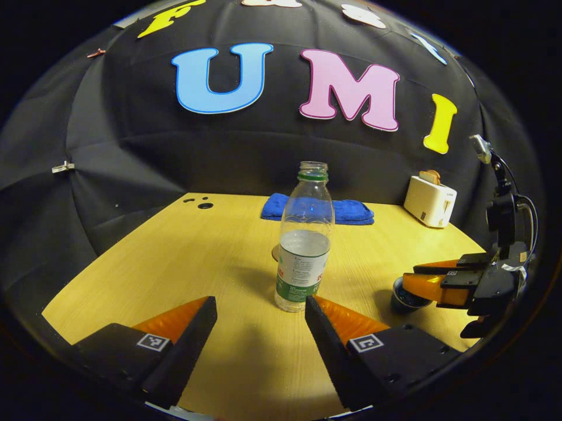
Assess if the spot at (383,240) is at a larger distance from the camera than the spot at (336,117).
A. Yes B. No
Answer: B
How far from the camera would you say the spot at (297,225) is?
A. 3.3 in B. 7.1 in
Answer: B
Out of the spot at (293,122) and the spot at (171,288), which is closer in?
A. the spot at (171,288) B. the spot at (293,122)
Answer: A
